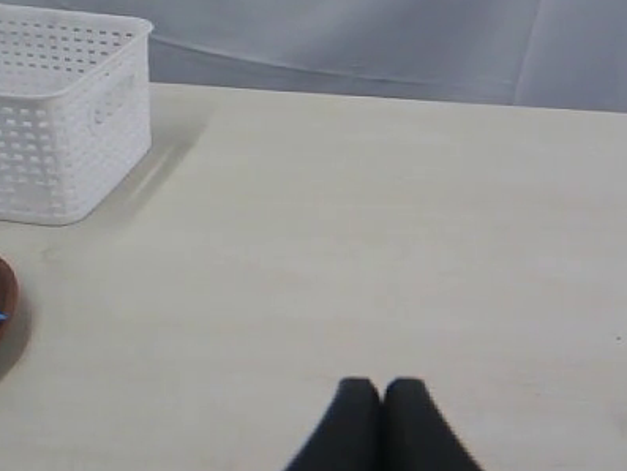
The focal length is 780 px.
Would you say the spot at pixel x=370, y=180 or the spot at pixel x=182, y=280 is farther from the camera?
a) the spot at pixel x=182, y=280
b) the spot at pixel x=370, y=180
b
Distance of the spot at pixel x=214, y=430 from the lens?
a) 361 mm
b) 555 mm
a
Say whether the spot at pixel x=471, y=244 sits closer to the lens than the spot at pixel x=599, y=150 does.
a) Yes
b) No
a
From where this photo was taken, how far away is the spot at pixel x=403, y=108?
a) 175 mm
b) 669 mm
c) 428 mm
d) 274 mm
b
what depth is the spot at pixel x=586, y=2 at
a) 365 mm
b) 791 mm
b
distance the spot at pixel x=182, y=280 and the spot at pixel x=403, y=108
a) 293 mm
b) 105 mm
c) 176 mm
a
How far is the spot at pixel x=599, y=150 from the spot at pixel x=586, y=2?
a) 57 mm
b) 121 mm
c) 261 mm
c
